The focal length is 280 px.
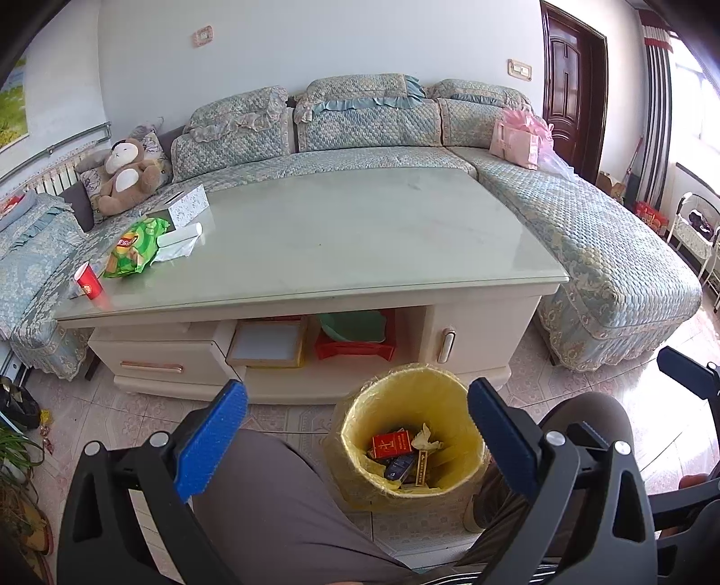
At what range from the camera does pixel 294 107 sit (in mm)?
1461

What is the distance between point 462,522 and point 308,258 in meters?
0.703

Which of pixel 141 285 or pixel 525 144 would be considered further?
pixel 525 144

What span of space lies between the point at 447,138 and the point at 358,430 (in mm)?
1729

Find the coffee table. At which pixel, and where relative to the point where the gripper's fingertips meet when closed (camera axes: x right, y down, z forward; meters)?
(360, 234), offset (0.007, -0.172, 0.414)

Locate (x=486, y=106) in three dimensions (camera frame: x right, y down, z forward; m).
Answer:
(0.887, -1.347, 1.383)

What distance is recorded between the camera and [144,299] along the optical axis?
45.0 cm

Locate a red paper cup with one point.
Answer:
(88, 283)

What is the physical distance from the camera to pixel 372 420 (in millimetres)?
547

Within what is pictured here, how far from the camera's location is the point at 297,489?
22.8 centimetres

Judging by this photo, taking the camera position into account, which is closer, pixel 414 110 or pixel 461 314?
pixel 461 314

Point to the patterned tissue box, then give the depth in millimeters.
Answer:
(189,206), 699 millimeters

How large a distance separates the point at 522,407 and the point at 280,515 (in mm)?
769

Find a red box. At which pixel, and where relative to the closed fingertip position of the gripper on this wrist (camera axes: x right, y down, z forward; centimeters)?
(390, 443), offset (7.6, 28.2, 43.6)

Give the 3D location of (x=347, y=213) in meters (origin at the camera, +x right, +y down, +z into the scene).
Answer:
(-0.022, -0.210, 0.624)

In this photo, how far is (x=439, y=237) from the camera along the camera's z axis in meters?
0.521

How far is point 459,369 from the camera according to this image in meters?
0.655

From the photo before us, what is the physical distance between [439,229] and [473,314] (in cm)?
18.8

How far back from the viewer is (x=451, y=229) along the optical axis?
0.544 meters

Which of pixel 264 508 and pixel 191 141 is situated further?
pixel 191 141

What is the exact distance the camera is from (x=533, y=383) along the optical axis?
73.7cm

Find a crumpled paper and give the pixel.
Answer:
[425, 439]

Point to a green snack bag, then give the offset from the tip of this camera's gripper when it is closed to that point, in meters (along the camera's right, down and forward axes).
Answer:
(133, 248), offset (-0.541, -0.168, 0.369)
